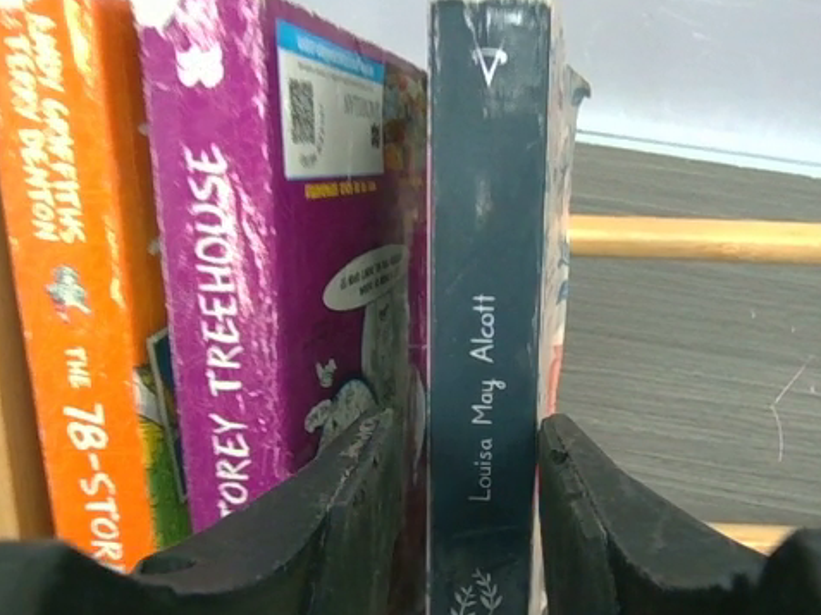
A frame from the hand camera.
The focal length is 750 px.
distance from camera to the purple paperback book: 138 mm
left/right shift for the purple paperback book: 33 mm left
